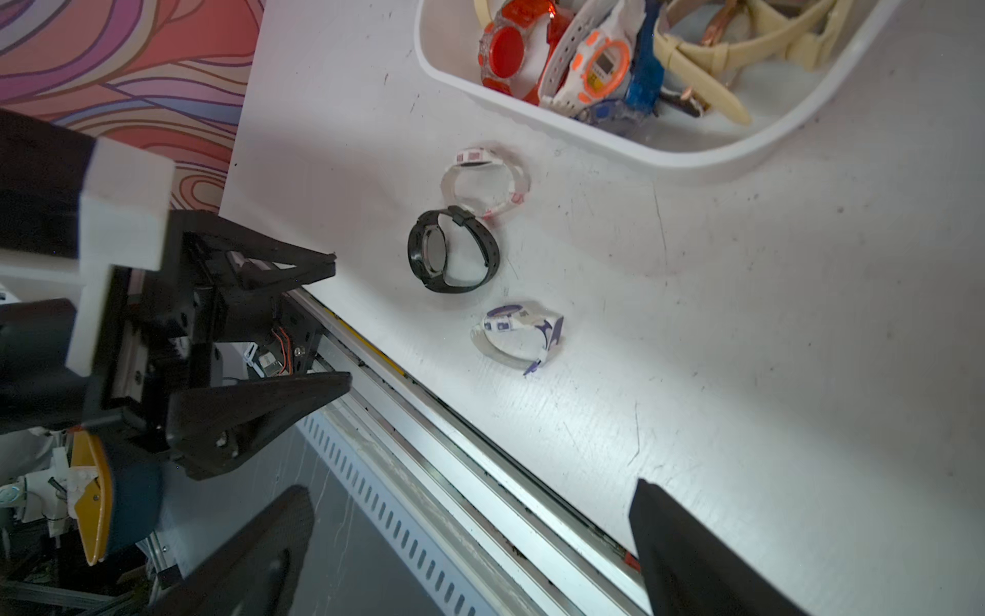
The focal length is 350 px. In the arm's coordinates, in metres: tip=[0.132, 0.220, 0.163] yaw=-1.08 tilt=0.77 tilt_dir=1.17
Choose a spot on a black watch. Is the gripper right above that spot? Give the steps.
Black watch: at (429, 274)
Spot straight below the gripper: (605, 415)
Gap right in the image ≈ -0.127 m
Gap up in the image ≈ 0.095 m
Image right, in the arm's axes = (cos(yaw), sin(yaw)) = (cos(-1.08), sin(-1.08)) = (0.471, -0.882)
Image up, in the arm's axes = (-sin(yaw), cos(yaw)) = (0.882, 0.471)
Move = gap right · image right + gap up · image up = -0.127 · (0.471, -0.882) + 0.095 · (0.882, 0.471) = (0.024, 0.157) m
New position = tip + move = (0.132, 0.220) + (0.024, 0.157) = (0.156, 0.377) m
Distance to move = √(0.024² + 0.157²) = 0.159 m
Lined up (within 0.02 m)? 0.159 ≥ 0.02, so no
